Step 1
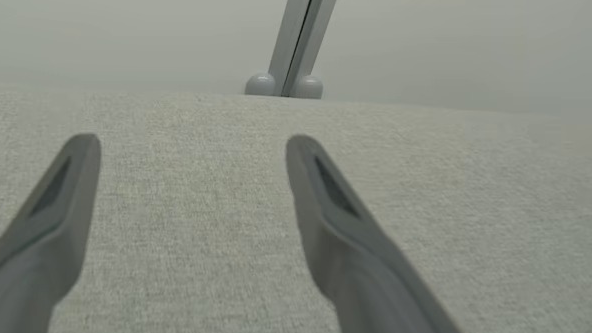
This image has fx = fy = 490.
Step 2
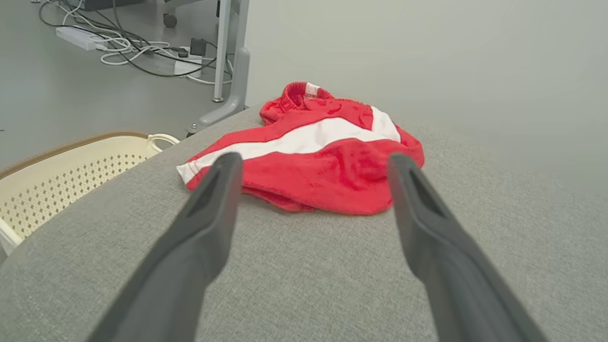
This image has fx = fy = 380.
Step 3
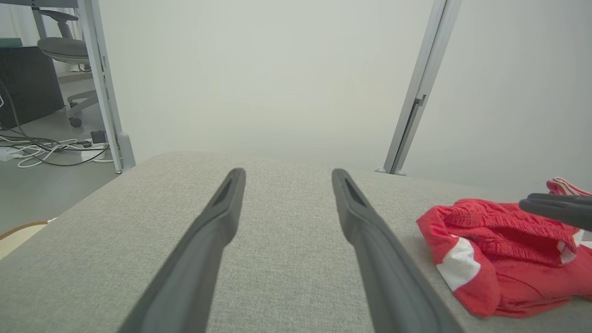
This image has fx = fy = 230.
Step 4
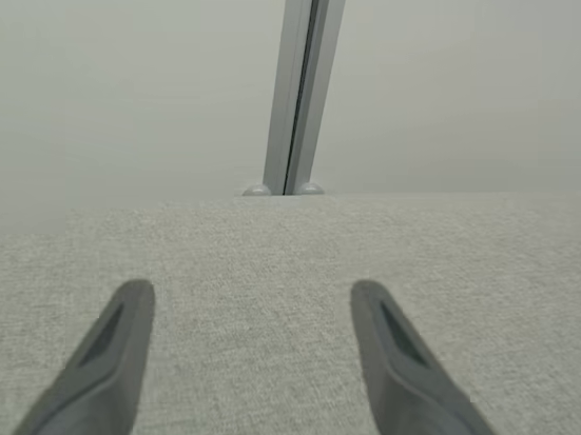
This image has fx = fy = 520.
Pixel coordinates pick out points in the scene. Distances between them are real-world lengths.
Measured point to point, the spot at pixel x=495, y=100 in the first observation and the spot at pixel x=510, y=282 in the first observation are 619 mm apart.
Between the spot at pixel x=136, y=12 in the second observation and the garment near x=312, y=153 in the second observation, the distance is 2018 mm.
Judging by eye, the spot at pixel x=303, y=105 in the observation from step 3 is 733 mm from the camera.
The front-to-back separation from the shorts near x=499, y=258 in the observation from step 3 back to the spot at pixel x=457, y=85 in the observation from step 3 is 401 mm.
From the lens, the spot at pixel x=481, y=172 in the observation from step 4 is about 738 mm away.
